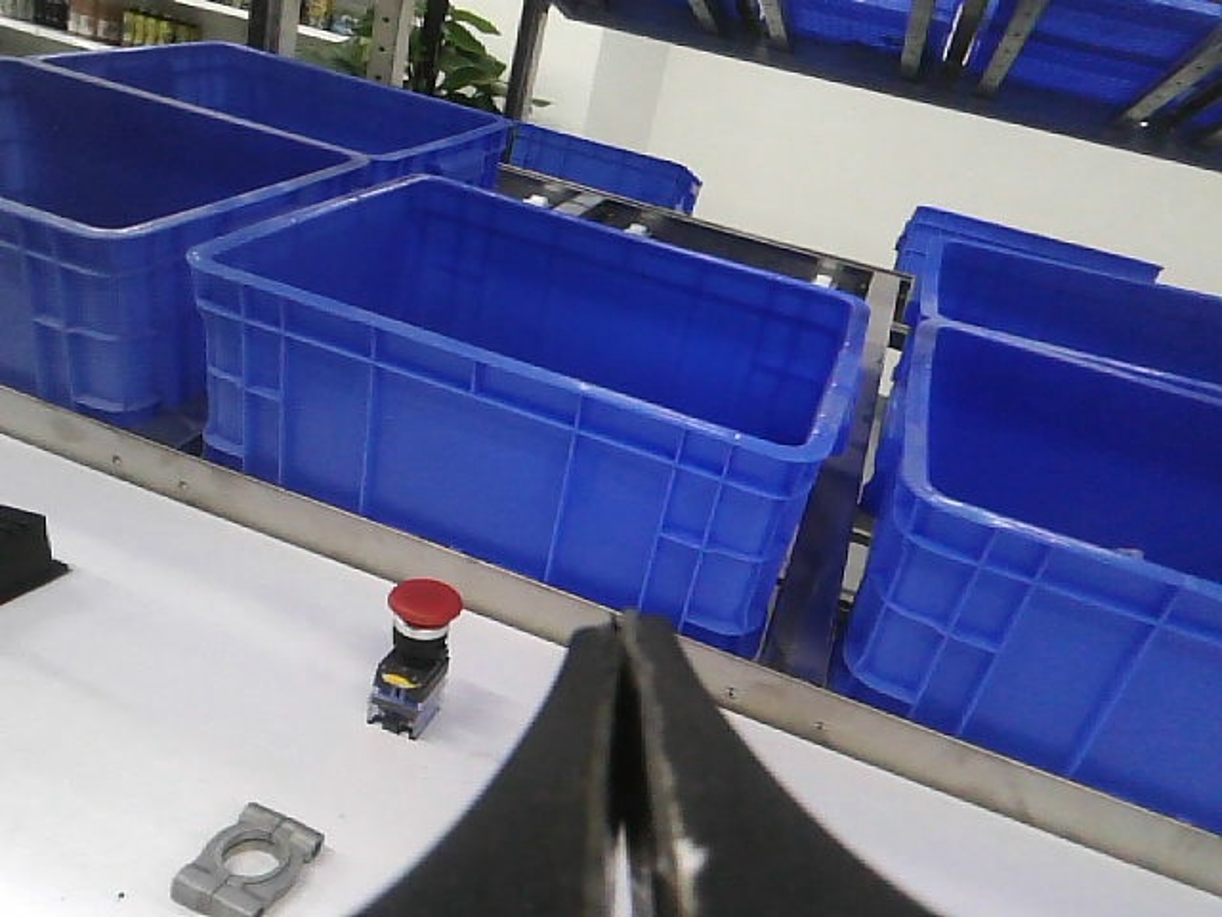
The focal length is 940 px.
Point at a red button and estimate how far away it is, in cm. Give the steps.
Pixel: (426, 602)
Opposite edges: (390, 604), (461, 604)
Size in the image = 461 - 390 = 71 px
Actual size: about 3.6 cm
Distance from the camera = focal length * actual size / size in the image = 940 * 3.6 / 71 = 47.7 cm
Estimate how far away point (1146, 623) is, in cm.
49.9
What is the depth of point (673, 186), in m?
2.060
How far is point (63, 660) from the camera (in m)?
0.499
